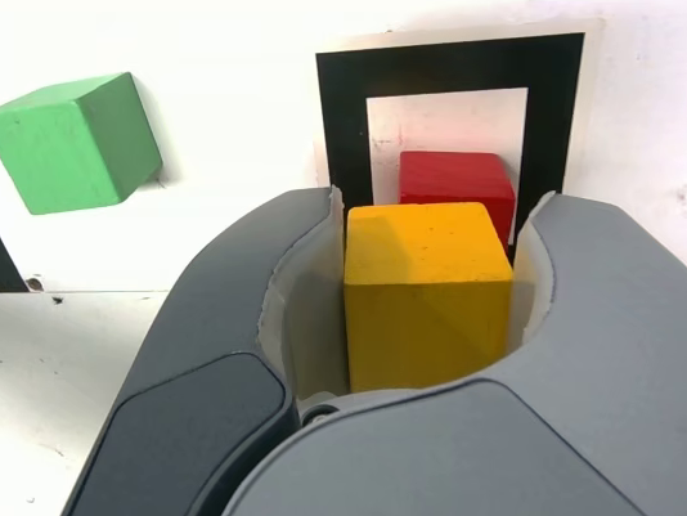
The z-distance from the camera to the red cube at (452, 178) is 18.2 centimetres.
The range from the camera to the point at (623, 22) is 17.3 centimetres.
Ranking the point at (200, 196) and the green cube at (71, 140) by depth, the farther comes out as the point at (200, 196).
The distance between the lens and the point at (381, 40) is 18.3 centimetres.
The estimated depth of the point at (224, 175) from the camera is 21.8 centimetres.
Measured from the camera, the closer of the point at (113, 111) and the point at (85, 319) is the point at (113, 111).
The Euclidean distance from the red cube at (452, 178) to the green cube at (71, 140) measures 13.5 centimetres.
